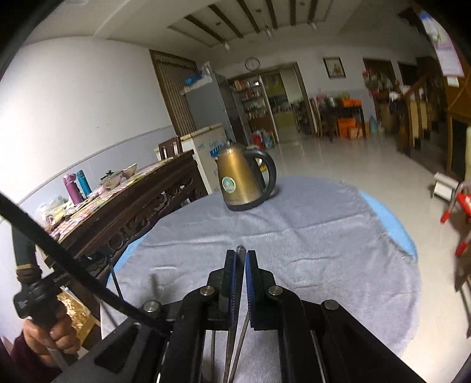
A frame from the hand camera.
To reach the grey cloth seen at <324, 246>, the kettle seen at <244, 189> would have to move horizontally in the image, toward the right.
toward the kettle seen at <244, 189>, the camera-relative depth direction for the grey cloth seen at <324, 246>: farther
